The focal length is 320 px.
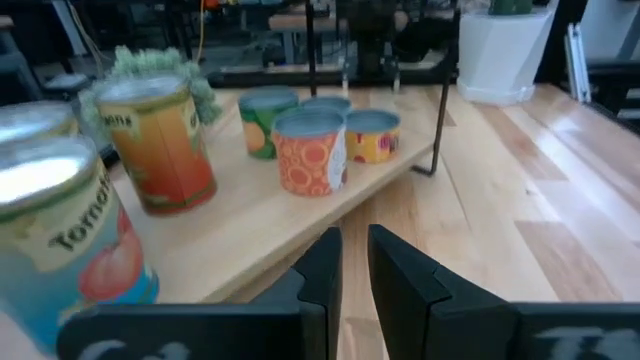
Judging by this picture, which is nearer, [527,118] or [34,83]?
[527,118]

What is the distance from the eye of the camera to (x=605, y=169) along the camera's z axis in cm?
37.5

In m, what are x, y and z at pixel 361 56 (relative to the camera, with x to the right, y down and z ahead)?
(0.079, -0.262, 0.668)

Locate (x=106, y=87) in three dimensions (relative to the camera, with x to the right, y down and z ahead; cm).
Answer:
(-16.8, -7.4, 24.9)

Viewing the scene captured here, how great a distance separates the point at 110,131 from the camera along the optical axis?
0.237 meters

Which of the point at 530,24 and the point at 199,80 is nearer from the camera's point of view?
the point at 199,80

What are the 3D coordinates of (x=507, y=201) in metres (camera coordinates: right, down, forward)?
(0.190, 0.019, 0.332)

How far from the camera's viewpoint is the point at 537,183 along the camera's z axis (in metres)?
0.355

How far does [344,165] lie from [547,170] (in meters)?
0.261

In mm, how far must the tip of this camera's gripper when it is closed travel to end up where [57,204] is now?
127

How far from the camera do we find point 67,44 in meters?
3.669

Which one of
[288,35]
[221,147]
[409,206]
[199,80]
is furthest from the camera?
[288,35]

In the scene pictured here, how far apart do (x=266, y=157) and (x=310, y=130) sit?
0.246ft

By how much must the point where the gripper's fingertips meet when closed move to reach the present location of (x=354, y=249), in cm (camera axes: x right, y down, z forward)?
(1.7, 3.9, 17.5)

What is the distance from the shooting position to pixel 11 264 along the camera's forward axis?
0.434 ft

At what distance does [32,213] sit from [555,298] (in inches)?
12.39

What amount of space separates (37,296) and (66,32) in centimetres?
480.6

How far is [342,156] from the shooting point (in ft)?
0.917

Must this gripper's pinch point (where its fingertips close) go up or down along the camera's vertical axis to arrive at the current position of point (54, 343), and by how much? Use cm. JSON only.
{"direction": "down", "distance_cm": 6.0}

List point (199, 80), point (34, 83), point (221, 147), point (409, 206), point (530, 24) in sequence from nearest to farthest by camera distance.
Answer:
point (409, 206), point (221, 147), point (199, 80), point (530, 24), point (34, 83)

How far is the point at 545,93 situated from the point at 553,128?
173mm

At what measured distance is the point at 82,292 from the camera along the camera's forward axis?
0.155 metres

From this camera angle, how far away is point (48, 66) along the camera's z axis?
353.5 centimetres

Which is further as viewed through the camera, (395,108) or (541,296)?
(395,108)

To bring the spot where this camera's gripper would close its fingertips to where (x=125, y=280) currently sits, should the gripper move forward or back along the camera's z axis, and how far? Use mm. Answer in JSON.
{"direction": "forward", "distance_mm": 64}

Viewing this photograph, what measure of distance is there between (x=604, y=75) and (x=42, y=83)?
14.914ft

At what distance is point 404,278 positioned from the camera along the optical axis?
6.9cm
